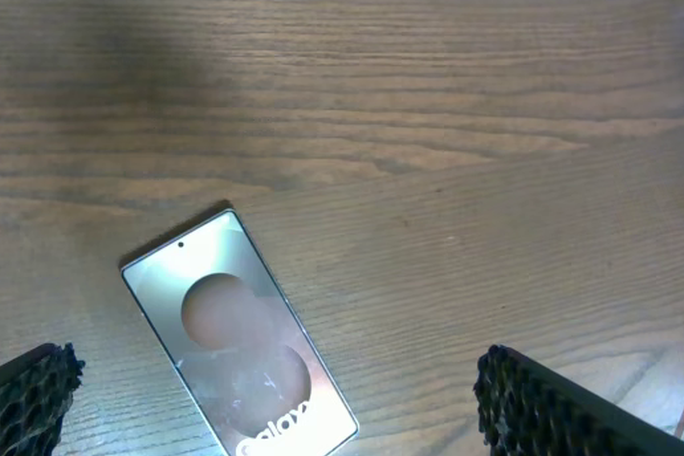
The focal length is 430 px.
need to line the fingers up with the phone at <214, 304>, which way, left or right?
left
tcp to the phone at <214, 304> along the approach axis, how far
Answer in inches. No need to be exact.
5
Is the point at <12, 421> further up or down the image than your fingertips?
down
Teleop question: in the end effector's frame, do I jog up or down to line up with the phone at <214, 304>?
down
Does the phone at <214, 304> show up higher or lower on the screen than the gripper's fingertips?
higher
